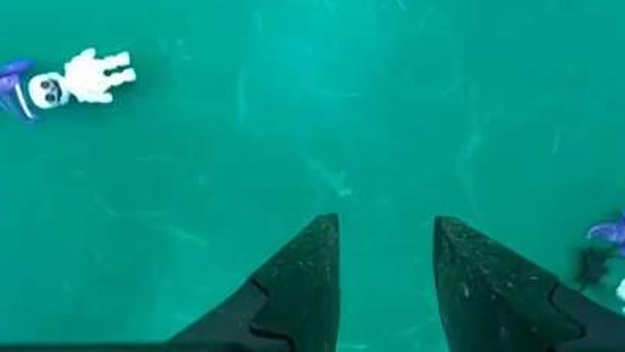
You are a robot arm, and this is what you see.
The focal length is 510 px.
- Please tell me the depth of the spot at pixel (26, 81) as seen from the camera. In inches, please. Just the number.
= 7.4
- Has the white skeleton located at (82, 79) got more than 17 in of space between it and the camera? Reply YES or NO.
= NO.
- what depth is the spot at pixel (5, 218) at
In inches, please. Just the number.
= 7.7
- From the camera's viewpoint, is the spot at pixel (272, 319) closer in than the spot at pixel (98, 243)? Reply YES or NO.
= YES.
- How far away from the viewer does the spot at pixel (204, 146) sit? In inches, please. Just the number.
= 8.1
